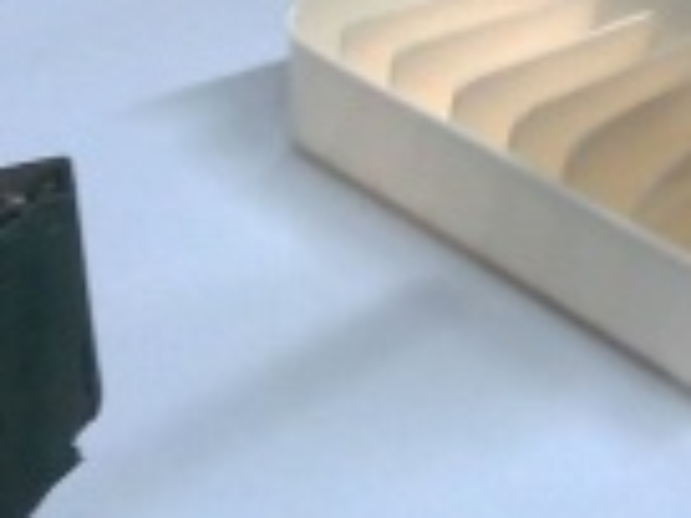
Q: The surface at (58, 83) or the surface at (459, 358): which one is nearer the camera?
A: the surface at (459, 358)
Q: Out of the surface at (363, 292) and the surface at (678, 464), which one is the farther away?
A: the surface at (363, 292)
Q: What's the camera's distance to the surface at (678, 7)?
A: about 42.6cm
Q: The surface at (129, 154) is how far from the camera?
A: about 42.2cm
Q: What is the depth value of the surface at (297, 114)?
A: about 41.8cm
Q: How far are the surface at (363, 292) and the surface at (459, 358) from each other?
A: about 4.2cm
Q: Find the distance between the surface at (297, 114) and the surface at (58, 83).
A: about 10.5cm
